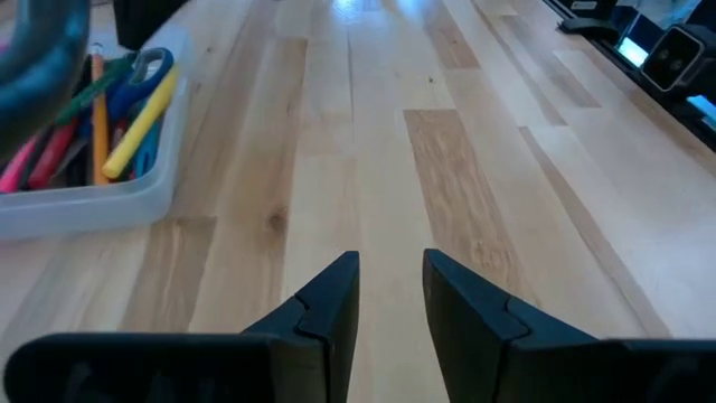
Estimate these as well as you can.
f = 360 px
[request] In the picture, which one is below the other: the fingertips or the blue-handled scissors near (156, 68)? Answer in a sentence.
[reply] In the picture, the fingertips are below the blue-handled scissors near (156, 68).
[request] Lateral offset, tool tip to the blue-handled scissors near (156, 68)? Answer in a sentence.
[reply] Measured sideways from the fingers, the position of the blue-handled scissors near (156, 68) is 18.2 cm left.
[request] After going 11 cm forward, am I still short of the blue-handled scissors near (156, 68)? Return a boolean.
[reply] true
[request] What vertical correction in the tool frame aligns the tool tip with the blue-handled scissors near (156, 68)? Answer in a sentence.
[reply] In the wrist camera image, the vertical offset of the blue-handled scissors near (156, 68) from the gripper's pointing line is 6.0 cm up.
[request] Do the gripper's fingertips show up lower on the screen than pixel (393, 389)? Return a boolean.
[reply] False.
